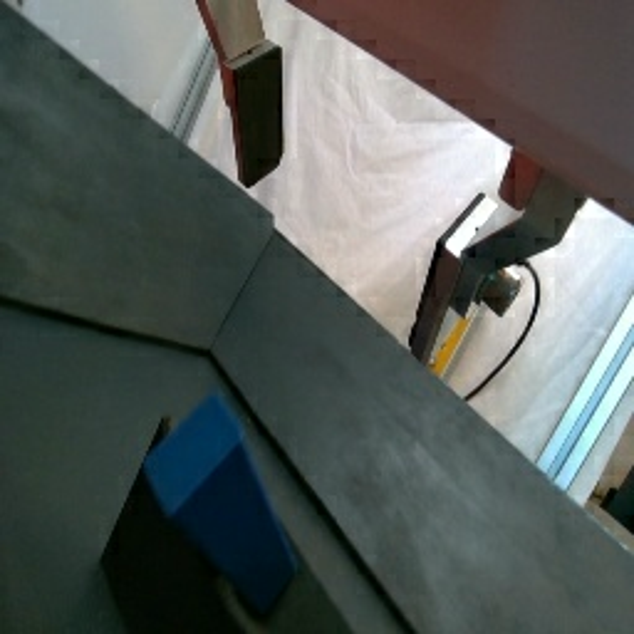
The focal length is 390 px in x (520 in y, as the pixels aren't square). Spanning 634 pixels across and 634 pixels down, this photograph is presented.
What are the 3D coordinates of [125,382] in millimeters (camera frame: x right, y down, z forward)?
(-171, 44, 358)

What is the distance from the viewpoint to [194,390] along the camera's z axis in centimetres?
42.9

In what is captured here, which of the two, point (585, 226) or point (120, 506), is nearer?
point (120, 506)

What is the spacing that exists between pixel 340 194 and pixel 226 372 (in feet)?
1.294

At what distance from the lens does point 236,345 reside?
519mm

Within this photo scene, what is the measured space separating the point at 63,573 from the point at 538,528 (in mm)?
406

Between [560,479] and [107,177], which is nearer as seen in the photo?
[107,177]

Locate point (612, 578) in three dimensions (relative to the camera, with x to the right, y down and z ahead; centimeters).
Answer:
(28.3, 18.1, 36.0)

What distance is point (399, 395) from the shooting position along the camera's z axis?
0.475m

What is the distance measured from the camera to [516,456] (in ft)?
1.406

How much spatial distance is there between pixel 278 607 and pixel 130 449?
143 mm

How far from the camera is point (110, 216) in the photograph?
0.411m

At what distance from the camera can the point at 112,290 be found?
0.404 metres

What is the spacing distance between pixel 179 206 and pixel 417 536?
0.399m

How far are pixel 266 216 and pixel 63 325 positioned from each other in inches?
14.05

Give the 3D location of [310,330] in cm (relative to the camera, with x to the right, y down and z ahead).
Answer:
(0.1, 1.1, 53.3)

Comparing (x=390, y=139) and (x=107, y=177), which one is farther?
(x=390, y=139)

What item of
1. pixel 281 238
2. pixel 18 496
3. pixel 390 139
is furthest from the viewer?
pixel 390 139

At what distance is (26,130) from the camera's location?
0.350 m

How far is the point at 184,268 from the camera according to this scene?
0.490m

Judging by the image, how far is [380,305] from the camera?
2.157 feet

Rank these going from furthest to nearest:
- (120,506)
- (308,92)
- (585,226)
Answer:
(308,92)
(585,226)
(120,506)
